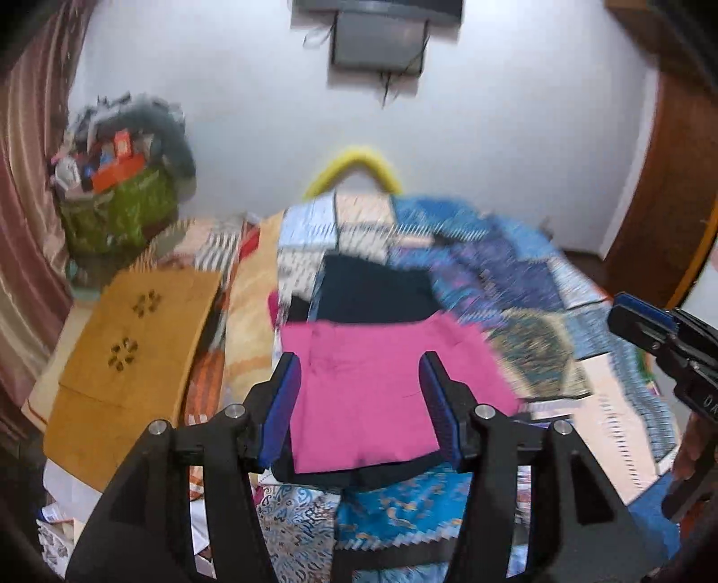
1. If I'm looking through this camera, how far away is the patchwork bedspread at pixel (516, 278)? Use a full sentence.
In camera coordinates, the patchwork bedspread at pixel (516, 278) has a depth of 55.6 centimetres.
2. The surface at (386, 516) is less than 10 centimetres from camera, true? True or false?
False.
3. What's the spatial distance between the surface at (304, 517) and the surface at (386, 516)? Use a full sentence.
Taking depth into account, the surface at (304, 517) and the surface at (386, 516) are 9.5 centimetres apart.
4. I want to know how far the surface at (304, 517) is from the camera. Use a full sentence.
The camera's distance to the surface at (304, 517) comes out to 23.2 centimetres.
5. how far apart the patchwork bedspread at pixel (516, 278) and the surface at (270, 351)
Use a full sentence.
The distance from the patchwork bedspread at pixel (516, 278) to the surface at (270, 351) is 53.1 centimetres.
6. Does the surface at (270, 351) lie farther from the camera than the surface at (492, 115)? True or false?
False.
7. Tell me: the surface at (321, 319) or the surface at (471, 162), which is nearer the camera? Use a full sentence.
Depth-wise, of the surface at (321, 319) and the surface at (471, 162), the nearer is the surface at (321, 319).
